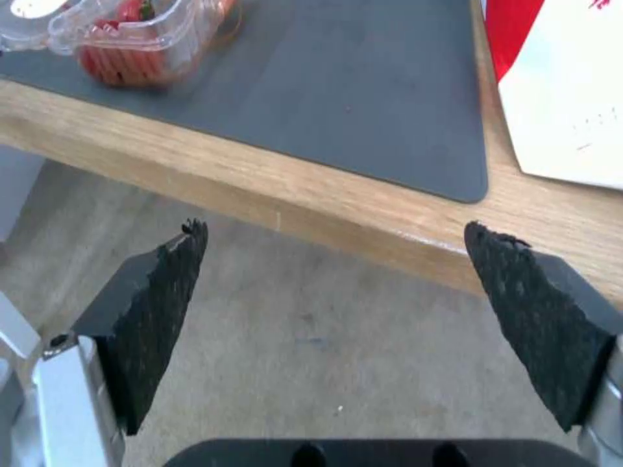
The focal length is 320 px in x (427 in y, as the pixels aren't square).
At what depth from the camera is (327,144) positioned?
189mm

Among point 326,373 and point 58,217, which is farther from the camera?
point 58,217

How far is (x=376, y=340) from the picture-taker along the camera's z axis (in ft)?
3.148

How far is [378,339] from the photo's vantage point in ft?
3.157

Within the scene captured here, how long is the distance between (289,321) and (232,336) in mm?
172

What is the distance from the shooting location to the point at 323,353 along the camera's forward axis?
36.39 inches

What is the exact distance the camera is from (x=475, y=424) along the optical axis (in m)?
0.871

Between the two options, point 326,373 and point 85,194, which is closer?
point 326,373

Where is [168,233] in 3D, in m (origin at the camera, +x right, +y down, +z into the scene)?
(-0.499, -0.001, 1.084)

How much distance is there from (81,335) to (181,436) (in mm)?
859

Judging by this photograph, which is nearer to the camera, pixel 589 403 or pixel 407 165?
pixel 589 403

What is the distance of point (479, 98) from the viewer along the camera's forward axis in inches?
8.68

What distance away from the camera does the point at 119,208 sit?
3.652 feet

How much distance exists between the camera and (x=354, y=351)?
0.936 metres

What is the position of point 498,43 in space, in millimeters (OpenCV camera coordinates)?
(114, -88, 192)

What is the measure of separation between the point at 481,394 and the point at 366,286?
1.324ft

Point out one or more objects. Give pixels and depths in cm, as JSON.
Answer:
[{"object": "desk", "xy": [312, 189], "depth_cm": 17.2}, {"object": "takeout bag", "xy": [572, 96], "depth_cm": 15.7}, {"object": "box", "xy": [129, 32], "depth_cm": 16.8}]

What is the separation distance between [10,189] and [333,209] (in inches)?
53.88
